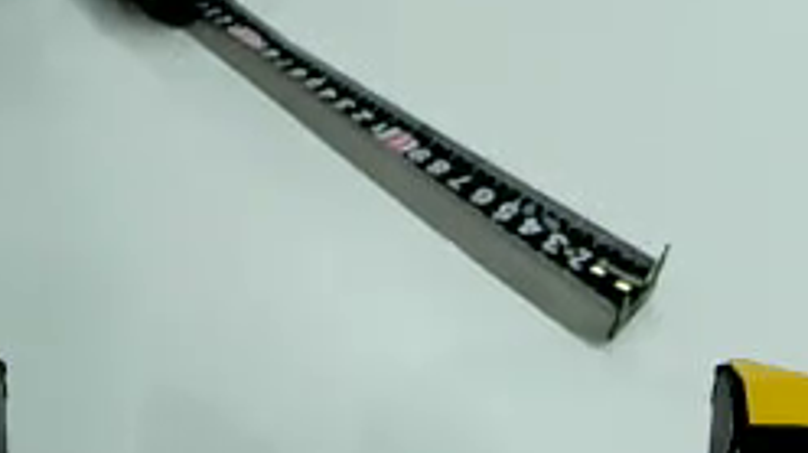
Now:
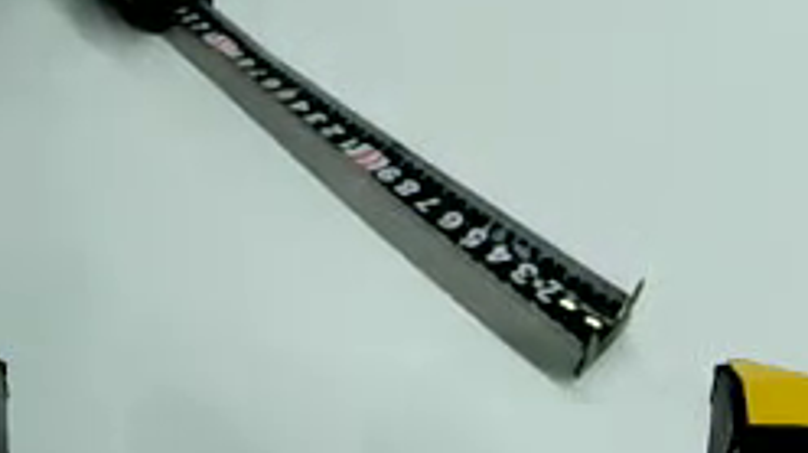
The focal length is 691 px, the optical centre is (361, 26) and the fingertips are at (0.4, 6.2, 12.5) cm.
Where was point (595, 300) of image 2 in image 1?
[624, 265]
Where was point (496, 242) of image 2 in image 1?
[527, 215]
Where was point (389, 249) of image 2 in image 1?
[422, 225]
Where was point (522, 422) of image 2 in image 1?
[527, 415]
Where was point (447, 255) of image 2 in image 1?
[481, 229]
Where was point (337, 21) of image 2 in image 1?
[354, 12]
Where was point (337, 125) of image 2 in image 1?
[365, 110]
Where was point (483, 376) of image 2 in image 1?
[500, 361]
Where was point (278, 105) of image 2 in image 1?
[306, 93]
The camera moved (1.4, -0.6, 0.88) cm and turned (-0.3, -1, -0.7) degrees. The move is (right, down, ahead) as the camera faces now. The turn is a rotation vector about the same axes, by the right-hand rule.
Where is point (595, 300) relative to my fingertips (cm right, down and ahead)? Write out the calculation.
Same point in image 1: (624, 265)
Lens distortion: too large to triangulate
Estimated depth ≈ 17.5 cm
Right of the camera ≈ 6.6 cm
Down from the camera ≈ 7.7 cm
Offset = (right, down, depth) - fingertips = (6.6, 7.7, 17.5) - (0.4, 6.2, 12.5) = (6.2, 1.5, 5.0) cm
If I closed now, would that point be between the fingertips? no
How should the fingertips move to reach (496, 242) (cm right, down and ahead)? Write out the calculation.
Same point in image 1: (527, 215)
Lens distortion: small
Corrected for the turn = (527, 215) rotated by (0.3, 1, 0.7) degrees = (537, 214)
Disparity in x = 537 - 496 = 41 px
Pixels from centre = 537 - 361 = 176 px
Depth = (focal length * move right - pixels from centre * move ahead) / disparity = (691 * 1.4 - 176 * 0.88) / 41 = (967.4 - 154.88) / 41 = 812.52 / 41 = 19.8 cm
Right of the camera ≈ 4.1 cm
Down from the camera ≈ 6.5 cm
Offset = (right, down, depth) - fingertips = (4.1, 6.5, 19.8) - (0.4, 6.2, 12.5) = (3.7, 0.3, 7.3) cm
If I closed now, would that point be between the fingertips? no
